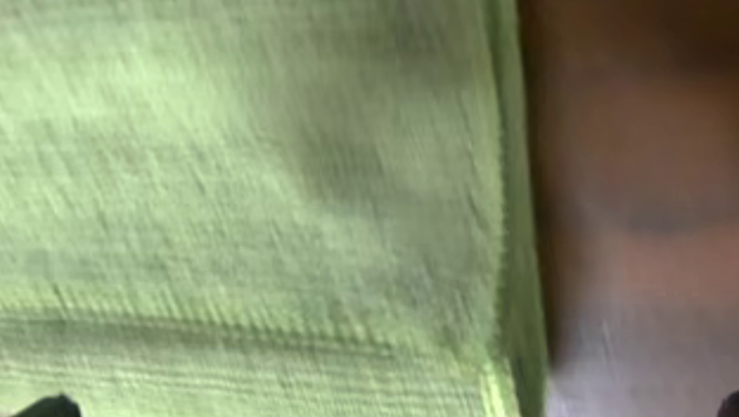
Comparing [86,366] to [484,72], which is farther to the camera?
[86,366]

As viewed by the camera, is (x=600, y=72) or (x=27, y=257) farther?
(x=27, y=257)

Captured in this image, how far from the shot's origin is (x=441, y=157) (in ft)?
0.430

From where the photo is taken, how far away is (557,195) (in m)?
0.131

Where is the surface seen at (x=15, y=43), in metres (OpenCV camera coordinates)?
(-0.072, -0.034, 0.156)

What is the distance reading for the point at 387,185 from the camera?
135 millimetres

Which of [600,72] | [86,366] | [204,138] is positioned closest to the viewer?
[600,72]

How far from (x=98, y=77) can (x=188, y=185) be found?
0.092ft

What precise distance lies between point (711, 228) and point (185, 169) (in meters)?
0.095

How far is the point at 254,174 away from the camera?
0.143 meters

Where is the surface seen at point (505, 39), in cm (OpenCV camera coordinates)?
(2.3, -2.8, 12.6)

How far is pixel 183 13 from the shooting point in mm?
140

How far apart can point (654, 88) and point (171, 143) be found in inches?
3.46

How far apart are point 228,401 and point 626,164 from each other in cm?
8.7

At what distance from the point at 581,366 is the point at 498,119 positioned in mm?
46

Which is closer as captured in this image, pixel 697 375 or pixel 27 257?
pixel 697 375

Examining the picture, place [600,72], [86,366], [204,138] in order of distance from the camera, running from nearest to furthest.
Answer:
[600,72] → [204,138] → [86,366]

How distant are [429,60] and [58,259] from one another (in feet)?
0.304

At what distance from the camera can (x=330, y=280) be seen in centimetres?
14.2

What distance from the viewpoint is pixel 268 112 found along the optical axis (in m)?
0.139

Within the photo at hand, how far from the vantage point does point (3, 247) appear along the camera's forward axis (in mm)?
172

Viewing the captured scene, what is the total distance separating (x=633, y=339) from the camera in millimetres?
132

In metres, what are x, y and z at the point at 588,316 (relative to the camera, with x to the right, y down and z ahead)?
(0.038, 0.019, 0.134)
